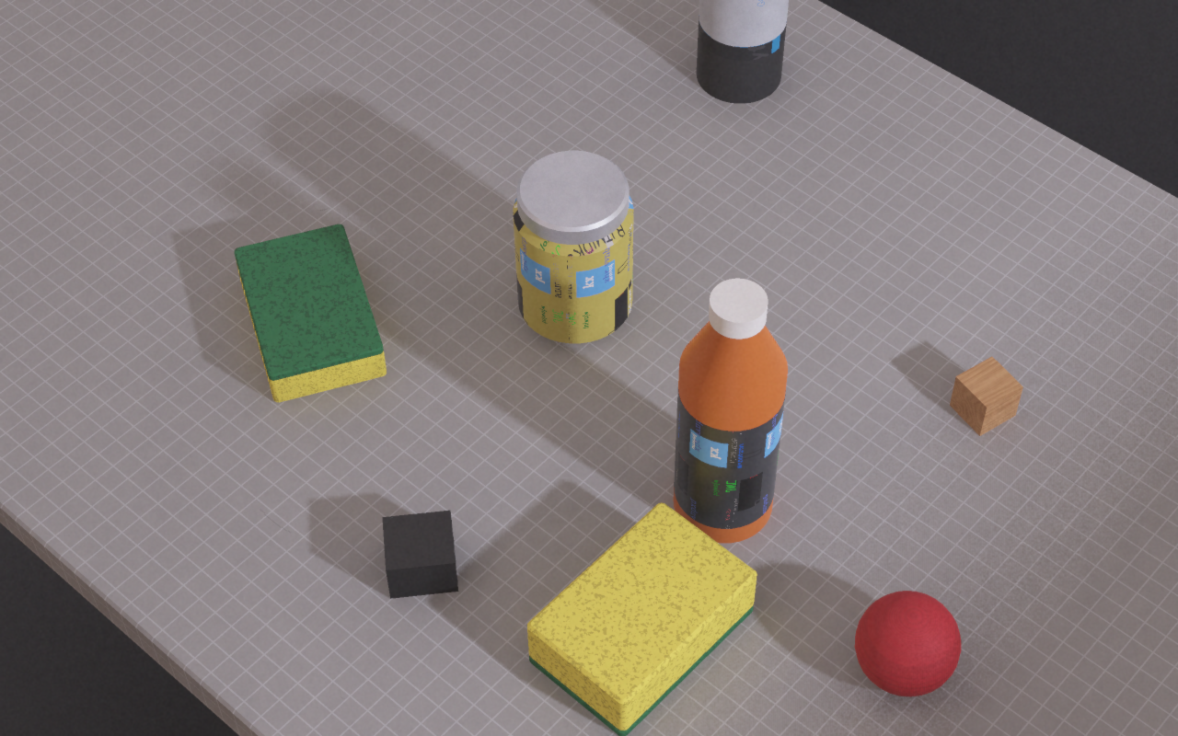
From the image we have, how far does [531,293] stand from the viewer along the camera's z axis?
46.87 inches

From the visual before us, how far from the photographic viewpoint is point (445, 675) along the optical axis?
3.516 ft

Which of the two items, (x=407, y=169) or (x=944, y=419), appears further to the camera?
(x=407, y=169)

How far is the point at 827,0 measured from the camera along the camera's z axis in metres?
2.436

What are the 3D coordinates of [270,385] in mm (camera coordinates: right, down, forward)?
(-193, 10, 1180)

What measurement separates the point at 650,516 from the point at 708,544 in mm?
37

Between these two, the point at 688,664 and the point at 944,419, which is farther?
the point at 944,419

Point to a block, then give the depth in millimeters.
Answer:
(420, 554), 1086 millimeters

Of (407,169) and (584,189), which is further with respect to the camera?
(407,169)

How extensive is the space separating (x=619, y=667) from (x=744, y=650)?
0.282 feet

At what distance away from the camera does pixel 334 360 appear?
117.6 cm

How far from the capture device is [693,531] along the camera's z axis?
1.083 m

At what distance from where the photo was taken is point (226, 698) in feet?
3.491

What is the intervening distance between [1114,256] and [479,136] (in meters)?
0.431

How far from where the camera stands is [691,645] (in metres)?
1.046

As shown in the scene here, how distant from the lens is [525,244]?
115.9 cm

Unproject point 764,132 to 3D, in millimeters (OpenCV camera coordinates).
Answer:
(120, -161, 1333)

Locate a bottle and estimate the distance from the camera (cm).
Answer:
[730,417], 103.0 cm

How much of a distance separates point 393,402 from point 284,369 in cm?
6.9
